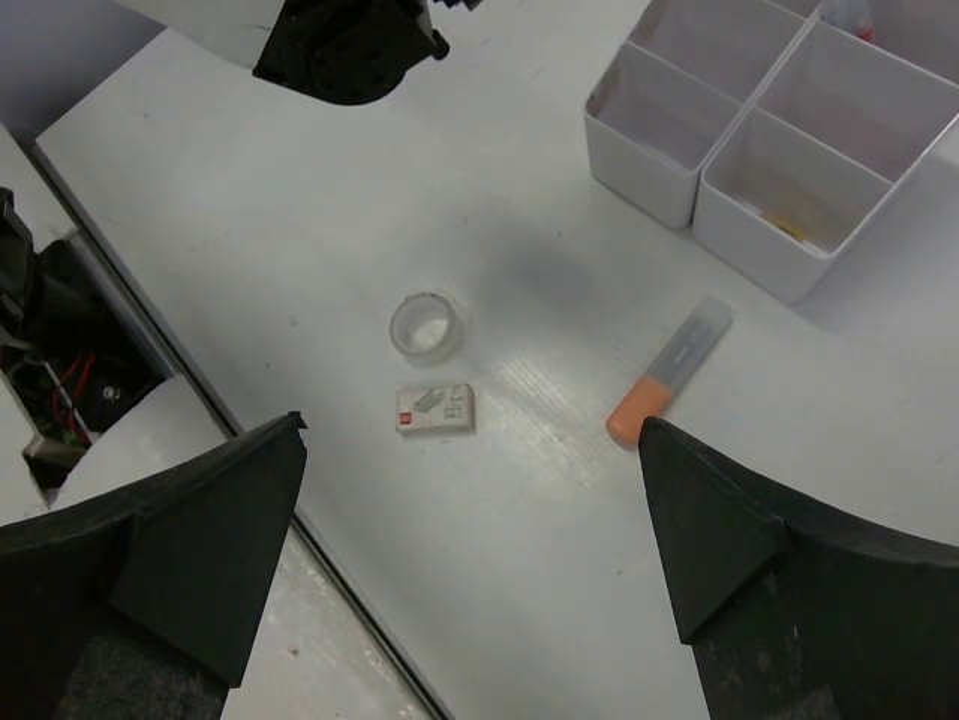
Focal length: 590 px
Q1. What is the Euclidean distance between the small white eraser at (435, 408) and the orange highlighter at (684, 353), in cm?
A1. 17.5cm

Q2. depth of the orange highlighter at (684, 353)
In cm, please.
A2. 39.9cm

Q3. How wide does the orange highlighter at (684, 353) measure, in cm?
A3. 2.6cm

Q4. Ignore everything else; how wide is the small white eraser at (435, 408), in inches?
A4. 1.2in

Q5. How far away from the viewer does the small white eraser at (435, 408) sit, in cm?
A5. 41.0cm

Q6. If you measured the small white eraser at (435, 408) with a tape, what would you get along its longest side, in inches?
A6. 2.2in

